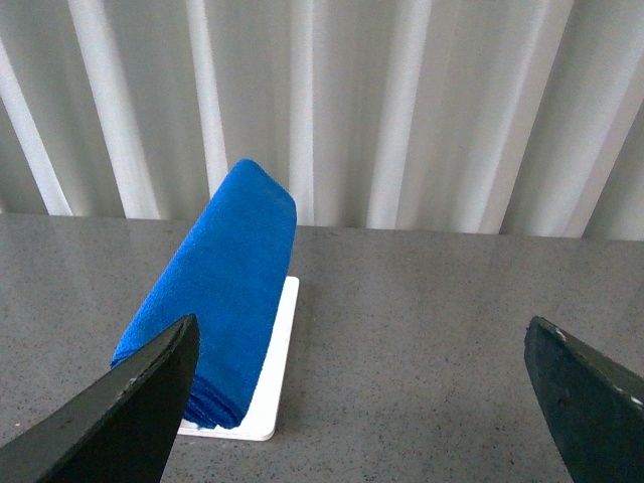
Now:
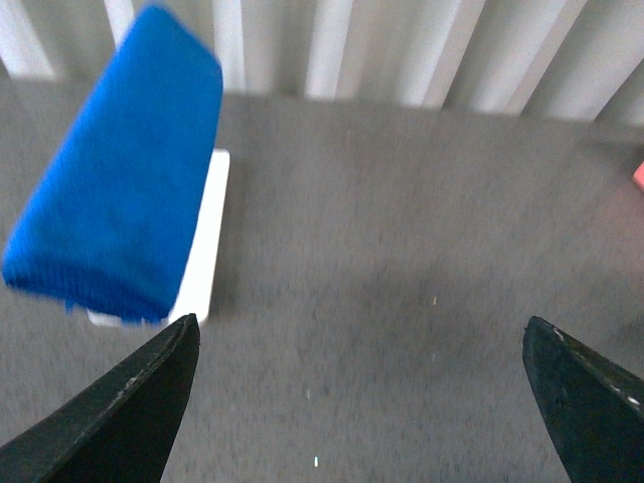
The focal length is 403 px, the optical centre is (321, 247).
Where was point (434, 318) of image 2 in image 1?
[513, 448]
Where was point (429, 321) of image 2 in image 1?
[507, 451]
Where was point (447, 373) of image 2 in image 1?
out of view
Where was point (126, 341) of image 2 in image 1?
[194, 455]
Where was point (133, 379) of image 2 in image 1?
on the gripper
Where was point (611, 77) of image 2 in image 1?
out of view
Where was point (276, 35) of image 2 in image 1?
[341, 177]
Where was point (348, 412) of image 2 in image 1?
out of view
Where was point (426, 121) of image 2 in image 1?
[484, 245]
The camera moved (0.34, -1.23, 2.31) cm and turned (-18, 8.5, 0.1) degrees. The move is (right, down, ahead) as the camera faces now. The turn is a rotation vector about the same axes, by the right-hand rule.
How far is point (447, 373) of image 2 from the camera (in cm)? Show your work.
Same point in image 1: out of view, so can't triangulate
Estimated depth ~ 36.8 cm
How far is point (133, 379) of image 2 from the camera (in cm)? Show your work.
Same point in image 1: it moves with the camera, so can't triangulate
Estimated depth ~ 7.4 cm
